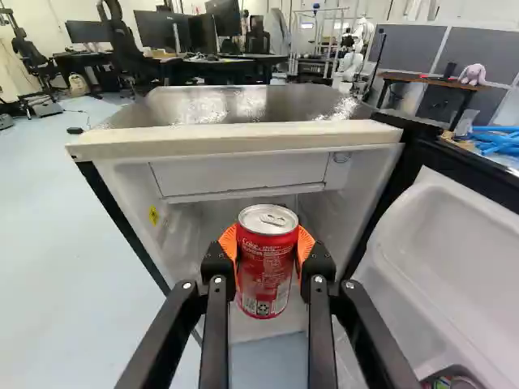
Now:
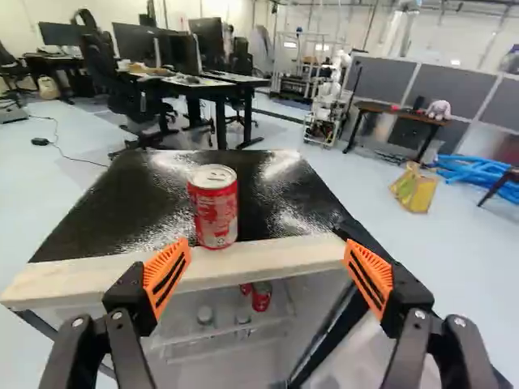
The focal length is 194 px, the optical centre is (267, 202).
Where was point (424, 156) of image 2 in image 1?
[457, 128]
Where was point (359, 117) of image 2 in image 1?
[384, 89]
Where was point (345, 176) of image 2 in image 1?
hidden
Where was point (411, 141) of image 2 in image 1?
[442, 112]
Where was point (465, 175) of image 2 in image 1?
[503, 146]
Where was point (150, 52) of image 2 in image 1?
[170, 38]
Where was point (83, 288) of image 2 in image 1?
[142, 141]
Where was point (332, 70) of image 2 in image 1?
[354, 39]
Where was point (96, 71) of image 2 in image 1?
[122, 55]
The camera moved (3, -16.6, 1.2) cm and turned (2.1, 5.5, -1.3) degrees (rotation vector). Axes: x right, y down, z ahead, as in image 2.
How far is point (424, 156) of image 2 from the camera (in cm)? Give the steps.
Same point in image 1: (457, 128)
Lens distortion: too large to triangulate
Depth: about 265.4 cm
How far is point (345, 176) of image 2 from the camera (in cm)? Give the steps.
Same point in image 1: hidden, so can't triangulate
Depth: about 223.6 cm
